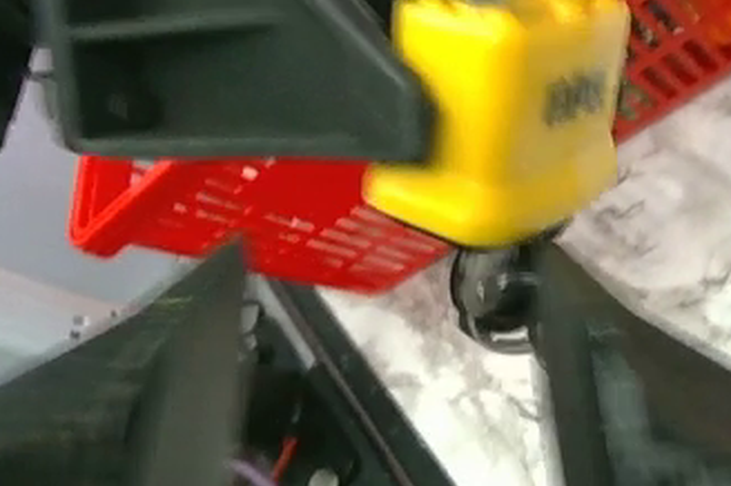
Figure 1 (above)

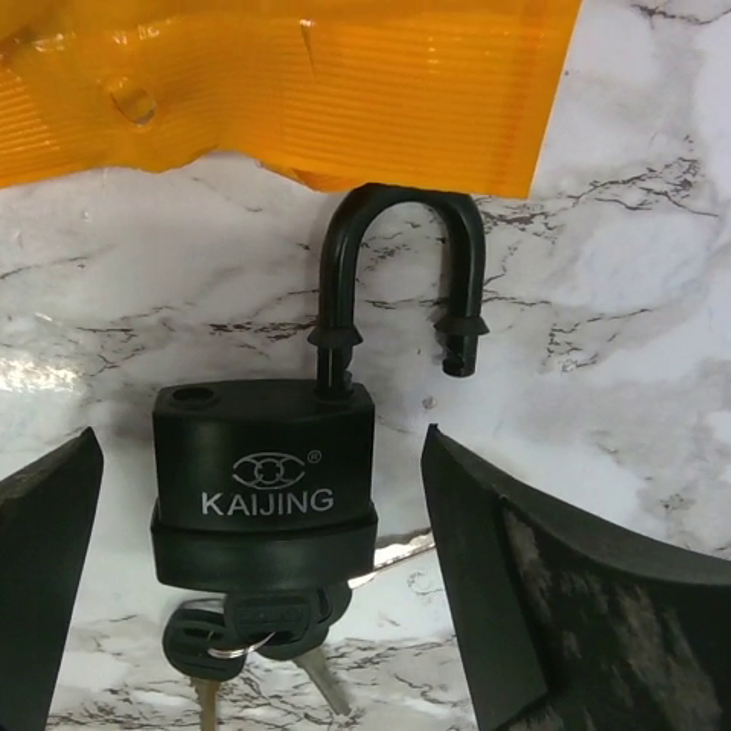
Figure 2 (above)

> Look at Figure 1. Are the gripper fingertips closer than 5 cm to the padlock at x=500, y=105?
yes
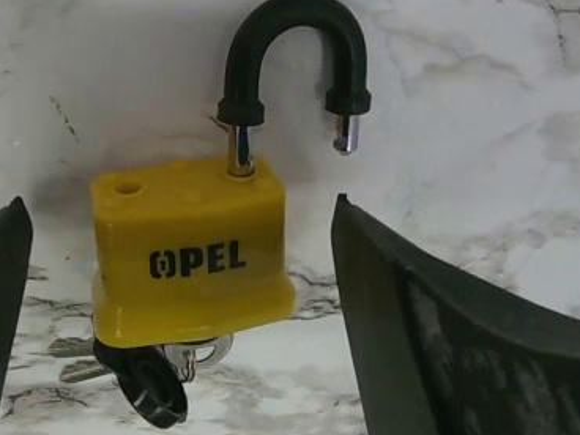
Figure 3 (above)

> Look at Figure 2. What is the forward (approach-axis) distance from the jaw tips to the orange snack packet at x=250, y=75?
1.0 cm
